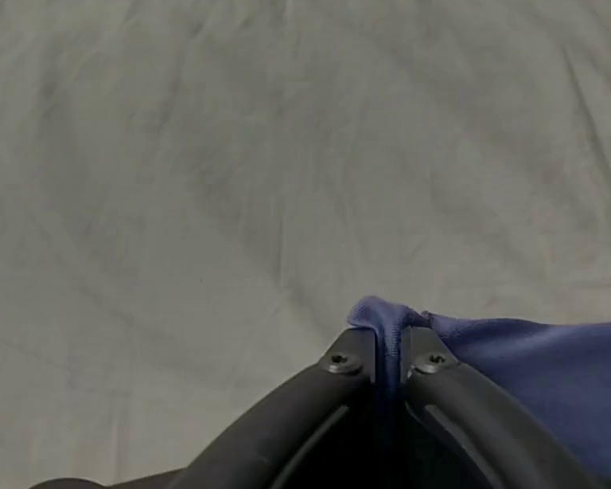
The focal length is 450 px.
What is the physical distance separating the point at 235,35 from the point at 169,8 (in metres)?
0.062

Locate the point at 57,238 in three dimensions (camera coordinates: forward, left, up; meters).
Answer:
(0.190, 0.112, -0.003)

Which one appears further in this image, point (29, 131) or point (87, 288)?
point (29, 131)

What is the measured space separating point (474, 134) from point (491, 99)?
0.026 m

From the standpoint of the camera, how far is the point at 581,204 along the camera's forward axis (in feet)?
0.553

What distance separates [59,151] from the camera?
0.212 meters

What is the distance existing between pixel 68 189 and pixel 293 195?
4.32 inches

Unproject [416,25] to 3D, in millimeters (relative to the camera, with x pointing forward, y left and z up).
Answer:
(228, -61, 122)

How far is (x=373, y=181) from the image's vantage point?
0.186 metres

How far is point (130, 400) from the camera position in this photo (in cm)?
15.7

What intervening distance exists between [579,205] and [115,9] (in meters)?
0.305

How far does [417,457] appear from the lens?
0.299 feet

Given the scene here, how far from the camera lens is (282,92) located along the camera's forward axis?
0.703 ft

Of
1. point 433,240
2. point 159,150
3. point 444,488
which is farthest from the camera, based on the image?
point 159,150

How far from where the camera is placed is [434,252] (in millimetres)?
169

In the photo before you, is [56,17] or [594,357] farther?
[56,17]

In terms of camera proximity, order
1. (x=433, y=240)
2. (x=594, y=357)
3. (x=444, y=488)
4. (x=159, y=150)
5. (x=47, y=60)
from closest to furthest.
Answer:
(x=444, y=488), (x=594, y=357), (x=433, y=240), (x=159, y=150), (x=47, y=60)

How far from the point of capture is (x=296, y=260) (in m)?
0.174

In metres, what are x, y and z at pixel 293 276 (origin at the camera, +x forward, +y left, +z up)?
(0.172, 0.005, -0.012)

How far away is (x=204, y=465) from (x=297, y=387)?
26 mm

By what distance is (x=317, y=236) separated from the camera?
17.8cm

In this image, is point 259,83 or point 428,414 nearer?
point 428,414

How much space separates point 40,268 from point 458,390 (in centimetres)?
17.7
